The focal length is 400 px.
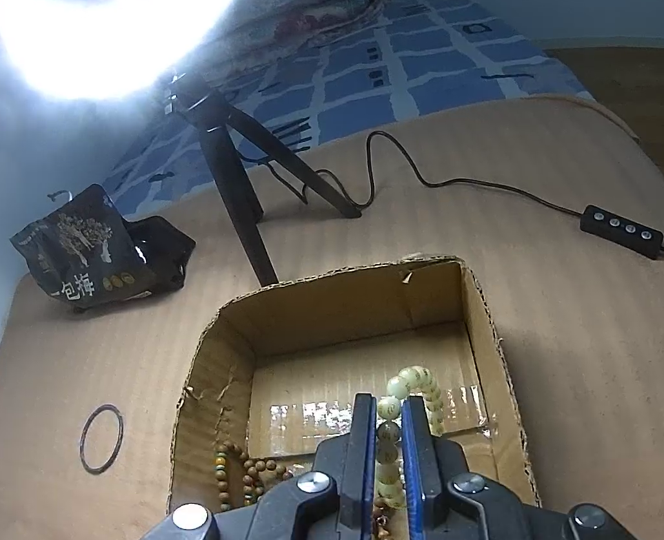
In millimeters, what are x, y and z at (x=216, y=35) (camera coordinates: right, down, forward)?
(-324, -624, 897)

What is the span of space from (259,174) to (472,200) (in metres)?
0.282

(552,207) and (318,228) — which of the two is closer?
(552,207)

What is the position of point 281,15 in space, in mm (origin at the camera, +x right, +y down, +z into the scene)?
(-151, -656, 871)

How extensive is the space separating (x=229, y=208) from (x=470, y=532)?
29.0cm

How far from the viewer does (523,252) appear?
0.912 feet

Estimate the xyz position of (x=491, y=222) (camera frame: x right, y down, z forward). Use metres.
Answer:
(0.131, -0.041, 0.310)

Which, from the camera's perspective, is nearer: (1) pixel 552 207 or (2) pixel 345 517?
(2) pixel 345 517

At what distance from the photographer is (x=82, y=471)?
292 millimetres

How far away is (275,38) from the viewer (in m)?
0.911

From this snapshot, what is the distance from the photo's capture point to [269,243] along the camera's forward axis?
0.398 m

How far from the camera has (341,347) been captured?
0.272 metres

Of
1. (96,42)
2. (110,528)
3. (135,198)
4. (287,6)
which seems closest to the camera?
(96,42)

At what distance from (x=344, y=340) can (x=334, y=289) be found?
0.048 metres

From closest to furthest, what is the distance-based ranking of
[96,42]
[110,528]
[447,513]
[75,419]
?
[447,513] < [96,42] < [110,528] < [75,419]

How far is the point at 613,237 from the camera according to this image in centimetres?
24.8

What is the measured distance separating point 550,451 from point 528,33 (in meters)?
1.620

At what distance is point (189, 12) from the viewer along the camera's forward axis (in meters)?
0.199

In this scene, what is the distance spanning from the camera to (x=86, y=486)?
0.917 feet

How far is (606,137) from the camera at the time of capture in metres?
0.335

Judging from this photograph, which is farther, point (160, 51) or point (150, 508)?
point (150, 508)

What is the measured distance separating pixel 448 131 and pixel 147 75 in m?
0.322

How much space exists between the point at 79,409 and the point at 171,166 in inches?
19.03
